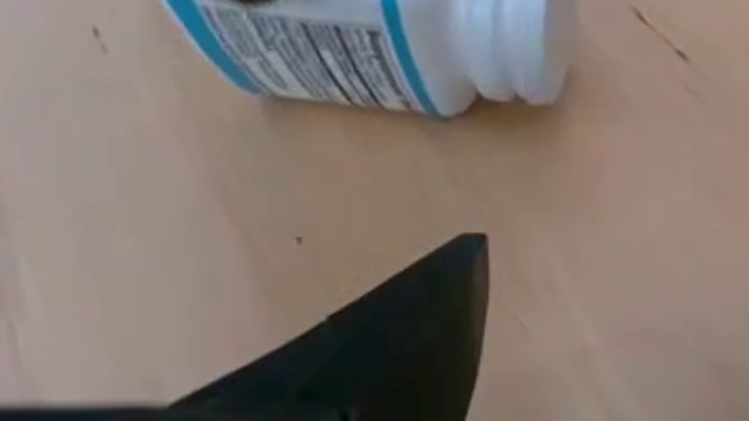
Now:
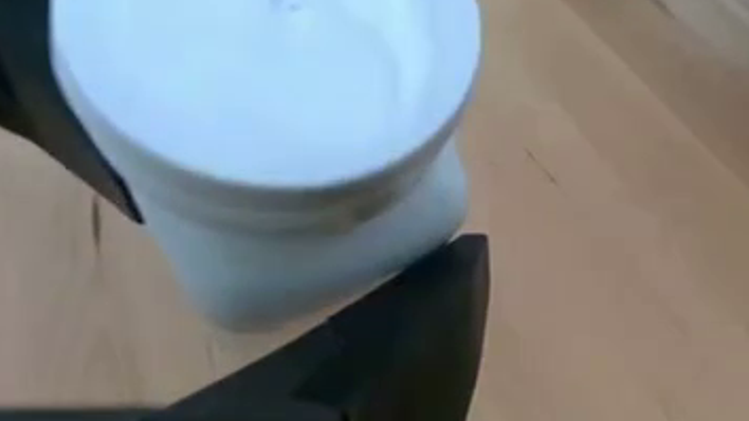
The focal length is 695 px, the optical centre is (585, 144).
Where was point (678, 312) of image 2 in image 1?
out of view
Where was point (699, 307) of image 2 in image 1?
out of view
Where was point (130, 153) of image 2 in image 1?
moved
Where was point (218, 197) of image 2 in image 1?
moved
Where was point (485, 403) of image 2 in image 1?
out of view
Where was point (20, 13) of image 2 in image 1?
out of view
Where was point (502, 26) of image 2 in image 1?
out of view
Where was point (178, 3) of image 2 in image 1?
out of view
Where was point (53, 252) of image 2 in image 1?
out of view
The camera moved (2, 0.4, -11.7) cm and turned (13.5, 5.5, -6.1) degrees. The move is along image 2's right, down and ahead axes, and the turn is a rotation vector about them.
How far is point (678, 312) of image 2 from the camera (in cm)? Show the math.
Same point in image 1: out of view, so can't triangulate
Depth by eye: about 26.0 cm
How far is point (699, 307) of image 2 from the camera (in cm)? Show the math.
Same point in image 1: out of view, so can't triangulate
Depth by eye: about 26.2 cm
